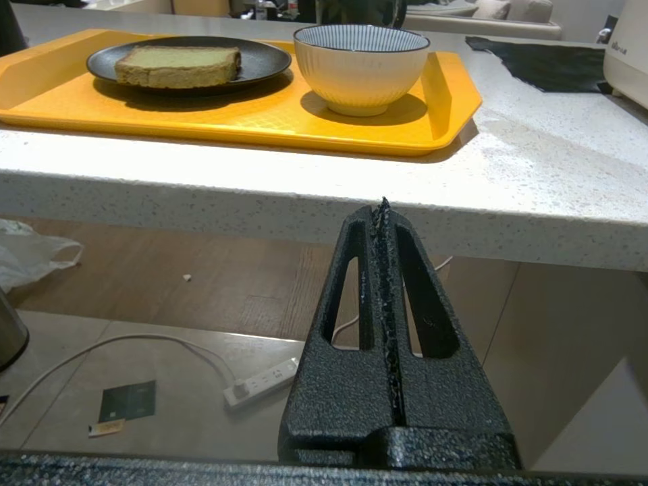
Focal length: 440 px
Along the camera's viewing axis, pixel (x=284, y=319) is 141cm out.
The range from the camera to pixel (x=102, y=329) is 128cm.
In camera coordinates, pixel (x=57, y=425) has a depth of 108cm.
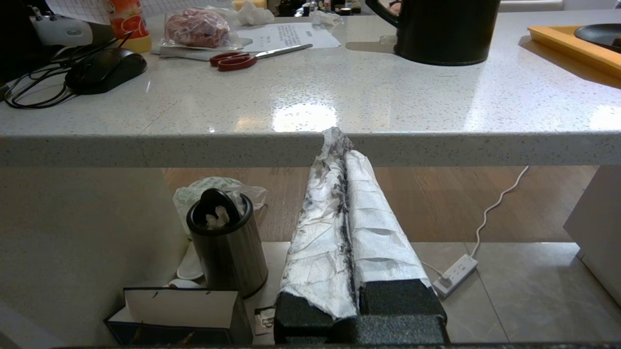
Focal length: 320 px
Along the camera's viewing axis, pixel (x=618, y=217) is 98cm out.
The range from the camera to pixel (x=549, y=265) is 114cm.
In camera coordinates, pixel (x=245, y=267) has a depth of 105cm.
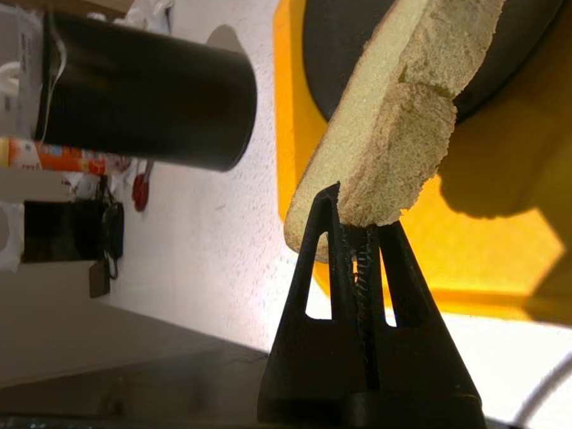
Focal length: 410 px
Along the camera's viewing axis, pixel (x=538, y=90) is 19cm out.
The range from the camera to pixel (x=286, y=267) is 35cm.
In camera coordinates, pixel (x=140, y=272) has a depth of 70cm.
